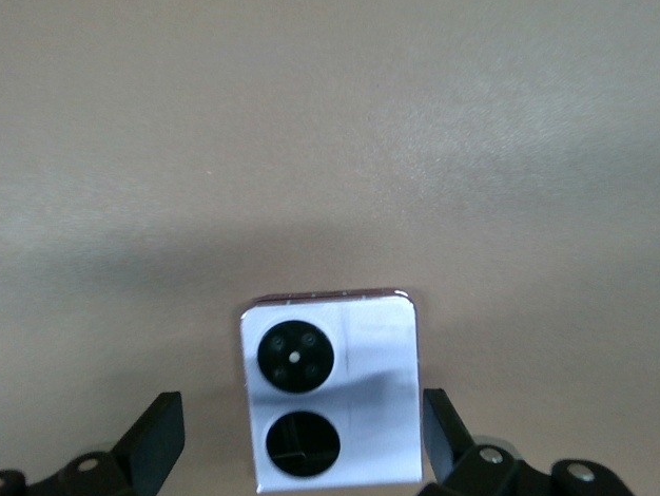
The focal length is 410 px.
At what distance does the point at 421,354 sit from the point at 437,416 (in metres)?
0.055

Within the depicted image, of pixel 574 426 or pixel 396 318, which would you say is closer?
pixel 396 318

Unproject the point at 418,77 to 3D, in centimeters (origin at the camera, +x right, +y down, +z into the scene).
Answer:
(3.7, -7.1, 17.0)

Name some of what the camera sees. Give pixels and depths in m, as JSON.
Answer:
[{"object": "phone", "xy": [332, 390], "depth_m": 0.165}]

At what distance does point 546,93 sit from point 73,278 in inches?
8.62

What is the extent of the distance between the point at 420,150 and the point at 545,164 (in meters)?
0.054

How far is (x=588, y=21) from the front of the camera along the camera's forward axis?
0.168 metres

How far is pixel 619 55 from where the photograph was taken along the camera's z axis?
0.169 meters

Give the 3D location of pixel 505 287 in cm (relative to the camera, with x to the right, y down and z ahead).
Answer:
(7.7, 1.7, 17.9)

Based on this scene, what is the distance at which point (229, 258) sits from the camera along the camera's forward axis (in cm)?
17.8

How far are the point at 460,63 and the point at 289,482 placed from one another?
0.189 m

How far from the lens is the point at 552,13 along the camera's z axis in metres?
0.167

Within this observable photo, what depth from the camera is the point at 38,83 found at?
170mm

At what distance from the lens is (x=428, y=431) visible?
5.51 inches

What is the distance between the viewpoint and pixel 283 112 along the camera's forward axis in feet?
0.562

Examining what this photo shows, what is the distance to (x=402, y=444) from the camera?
0.556 feet
